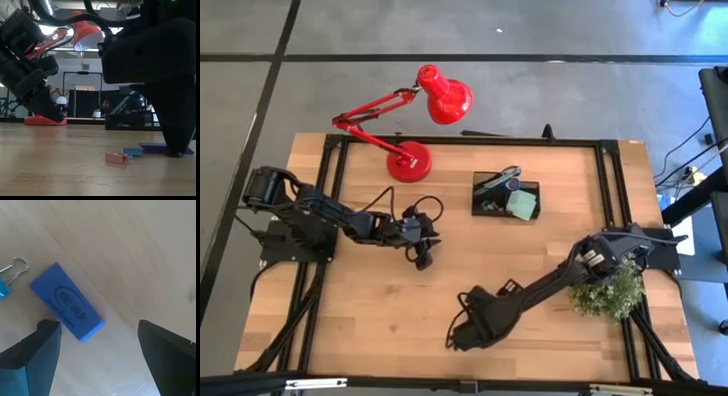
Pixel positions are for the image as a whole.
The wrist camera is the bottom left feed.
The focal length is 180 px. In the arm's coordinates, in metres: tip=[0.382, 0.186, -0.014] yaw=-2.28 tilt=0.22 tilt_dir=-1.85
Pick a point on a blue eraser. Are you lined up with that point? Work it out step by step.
Blue eraser: pixel (67, 309)
Spot straight below the gripper: (105, 328)
Error right in the image ≈ -0.024 m
Error up in the image ≈ 0.017 m
Image right, in the arm's axes = (cos(yaw), sin(yaw)) = (cos(-2.28), sin(-2.28)) = (-0.651, -0.759)
Image up, in the arm's axes = (-sin(yaw), cos(yaw)) = (0.759, -0.651)
Move = error right × image right + error up × image up = -0.024 × (-0.651, -0.759) + 0.017 × (0.759, -0.651) = (0.029, 0.007) m
Target = tip + move = (0.382, 0.186) + (0.029, 0.007) = (0.411, 0.193) m
Length of the move = √(0.029² + 0.007²) = 0.030 m
Lined up (within 0.02 m)? 0.030 ≥ 0.02, so no
